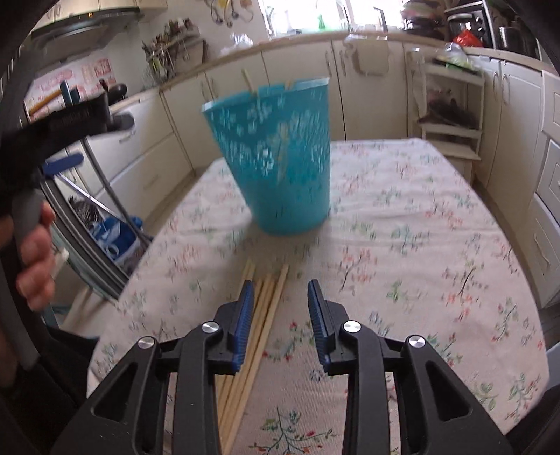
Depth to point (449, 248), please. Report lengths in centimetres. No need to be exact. ~18 centimetres
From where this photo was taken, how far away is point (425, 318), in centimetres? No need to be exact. ~14 centimetres
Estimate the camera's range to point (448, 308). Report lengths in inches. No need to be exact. ~5 inches
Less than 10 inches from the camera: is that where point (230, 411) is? yes
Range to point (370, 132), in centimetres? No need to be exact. ~104 centimetres
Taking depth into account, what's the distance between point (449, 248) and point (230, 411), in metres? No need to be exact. ~0.26 metres
